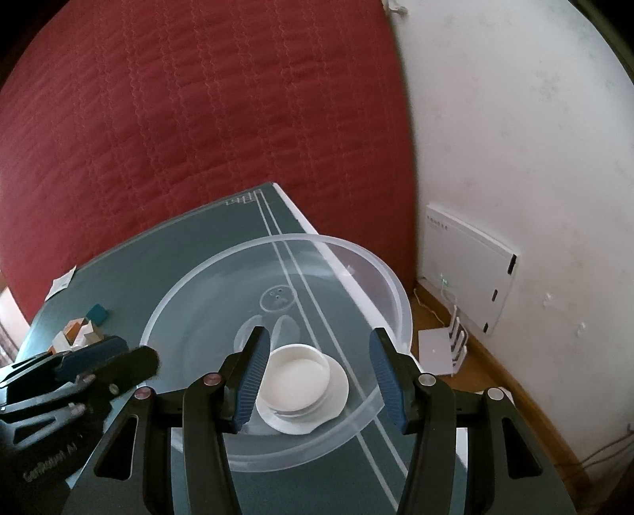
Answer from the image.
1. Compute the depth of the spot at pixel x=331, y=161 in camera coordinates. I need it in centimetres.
approximately 66.7 cm
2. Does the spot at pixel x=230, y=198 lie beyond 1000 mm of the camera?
nope
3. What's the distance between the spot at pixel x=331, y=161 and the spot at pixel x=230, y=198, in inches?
approximately 12.3 in
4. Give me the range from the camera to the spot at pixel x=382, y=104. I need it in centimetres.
approximately 62.1 cm
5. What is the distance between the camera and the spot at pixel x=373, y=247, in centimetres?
approximately 87.9 cm
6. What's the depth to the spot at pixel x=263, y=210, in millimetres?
approximately 435 mm
